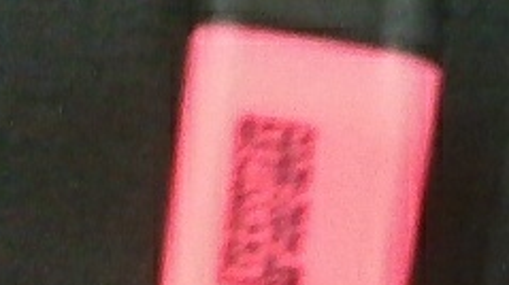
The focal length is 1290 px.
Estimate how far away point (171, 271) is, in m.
0.140
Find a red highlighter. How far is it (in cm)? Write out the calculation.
Pixel: (312, 81)
Opposite edges: (165, 247), (406, 277)
Size in the image = √((406 - 165)² + (277 - 247)²) = 243 px
True size ≈ 2.6 cm
Depth = focal length · true size / size in the image = 1290 · 2.6 / 243 = 13.8 cm
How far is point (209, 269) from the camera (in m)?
0.138
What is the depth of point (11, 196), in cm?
15.2
